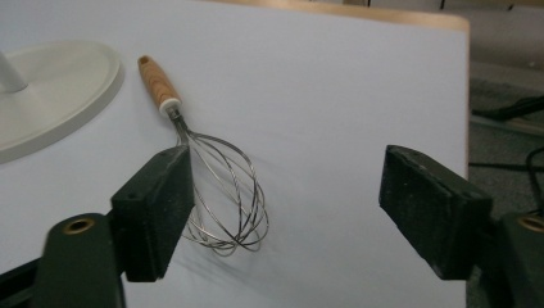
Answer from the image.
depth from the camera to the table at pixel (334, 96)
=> 259 mm
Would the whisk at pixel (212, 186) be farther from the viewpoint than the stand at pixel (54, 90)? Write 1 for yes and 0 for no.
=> 0
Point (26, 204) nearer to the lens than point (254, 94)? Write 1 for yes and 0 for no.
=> 1
